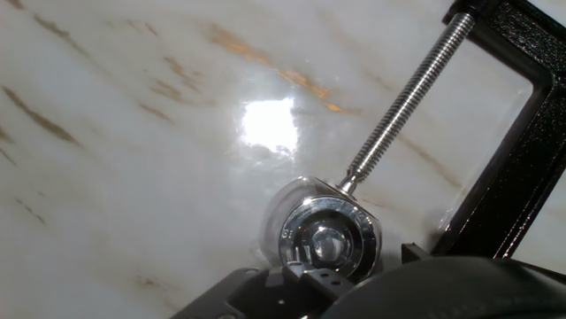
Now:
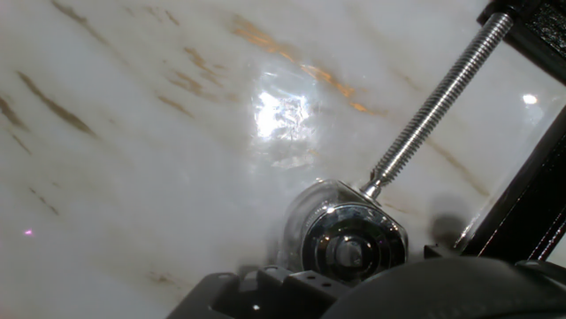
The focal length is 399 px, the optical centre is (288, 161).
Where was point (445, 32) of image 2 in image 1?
[412, 33]
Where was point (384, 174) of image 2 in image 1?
[359, 169]
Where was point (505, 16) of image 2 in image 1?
[467, 15]
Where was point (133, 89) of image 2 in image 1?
[115, 99]
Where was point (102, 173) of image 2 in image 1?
[87, 181]
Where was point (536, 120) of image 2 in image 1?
[503, 112]
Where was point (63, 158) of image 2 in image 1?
[48, 167]
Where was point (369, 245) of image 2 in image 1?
[343, 236]
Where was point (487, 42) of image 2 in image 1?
[451, 40]
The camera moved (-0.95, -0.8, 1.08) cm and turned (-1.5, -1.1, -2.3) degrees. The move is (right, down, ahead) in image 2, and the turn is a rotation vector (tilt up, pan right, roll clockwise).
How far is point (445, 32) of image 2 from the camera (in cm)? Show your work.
Same point in image 1: (412, 33)
Lens distortion: small
Corrected for the turn = (412, 33) rotated by (1.5, 1.1, 2.3) degrees = (427, 26)
Disparity in x = 427 - 445 = -18 px
Pixels from centre = 427 - 288 = 139 px
Depth = (focal length · move right - pixels from centre · move ahead) / disparity = (399 · (-0.95) - 139 · 1.08) / (-18) = (-379.05 - 150.12) / (-18) = -529.17 / (-18) = 29.4 cm
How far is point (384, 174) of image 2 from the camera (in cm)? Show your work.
Same point in image 1: (359, 169)
Lens distortion: small
Corrected for the turn = (359, 169) rotated by (1.5, 1.1, 2.3) degrees = (367, 162)
Disparity in x = 367 - 384 = -17 px
Pixels from centre = 367 - 288 = 79 px
Depth = (focal length · move right - pixels from centre · move ahead) / disparity = (399 · (-0.95) - 79 · 1.08) / (-17) = (-379.05 - 85.32) / (-17) = -464.37 / (-17) = 27.3 cm
